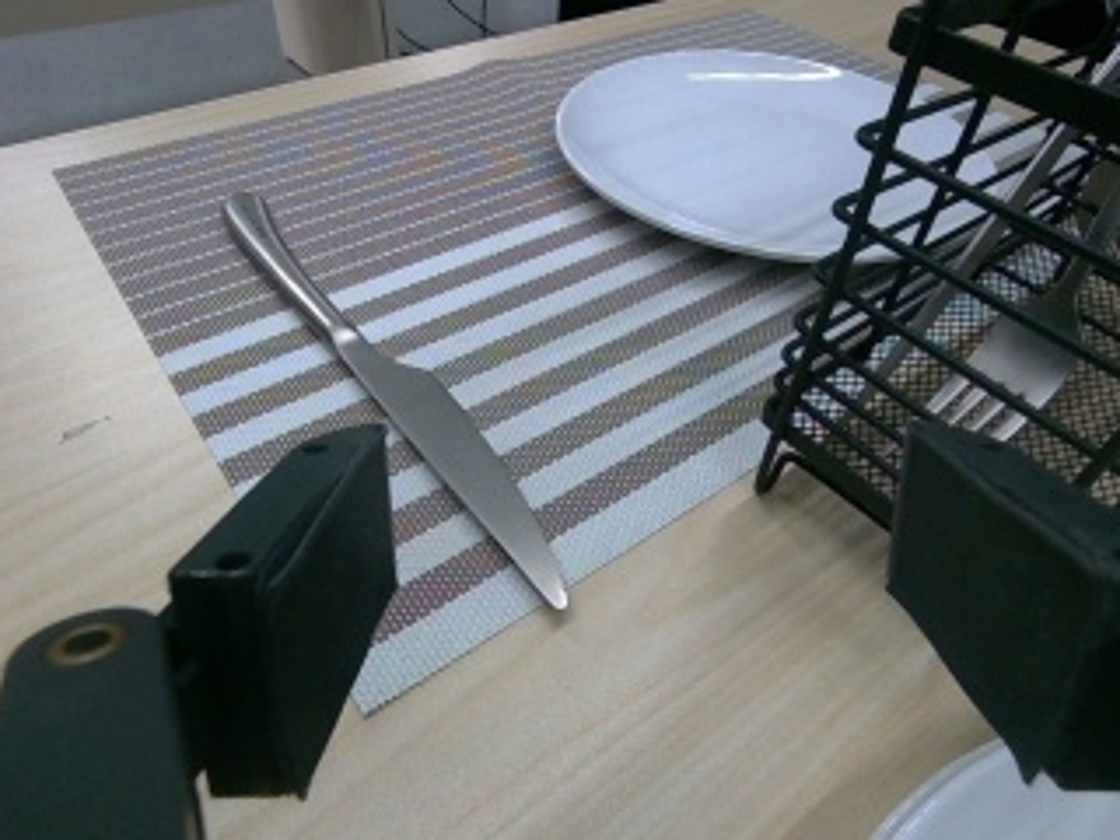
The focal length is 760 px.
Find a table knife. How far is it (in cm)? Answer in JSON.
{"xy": [407, 411], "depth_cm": 23.4}
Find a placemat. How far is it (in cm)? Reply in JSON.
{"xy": [547, 264], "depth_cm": 30.2}
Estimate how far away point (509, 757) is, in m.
0.17
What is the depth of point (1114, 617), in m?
0.07
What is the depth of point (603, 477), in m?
0.23
